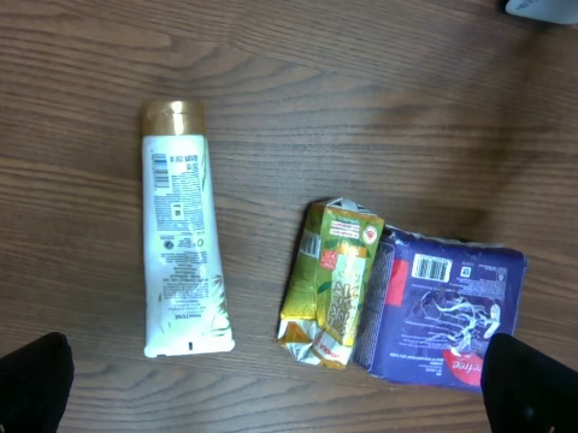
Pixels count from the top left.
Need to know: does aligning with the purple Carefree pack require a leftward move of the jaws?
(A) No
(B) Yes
A

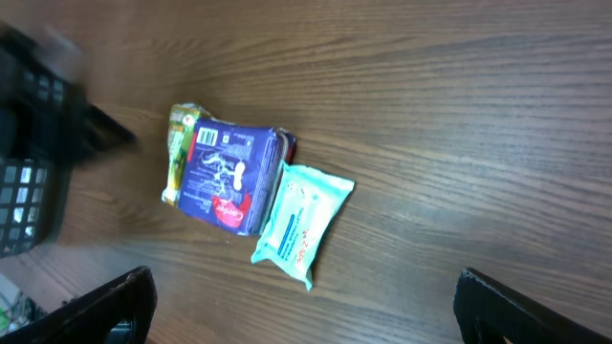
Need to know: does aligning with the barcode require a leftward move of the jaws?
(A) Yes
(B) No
A

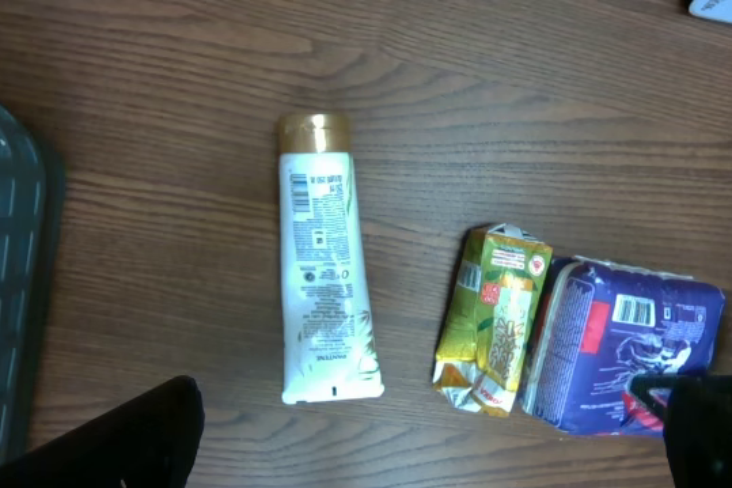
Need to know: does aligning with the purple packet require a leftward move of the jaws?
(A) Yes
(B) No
B

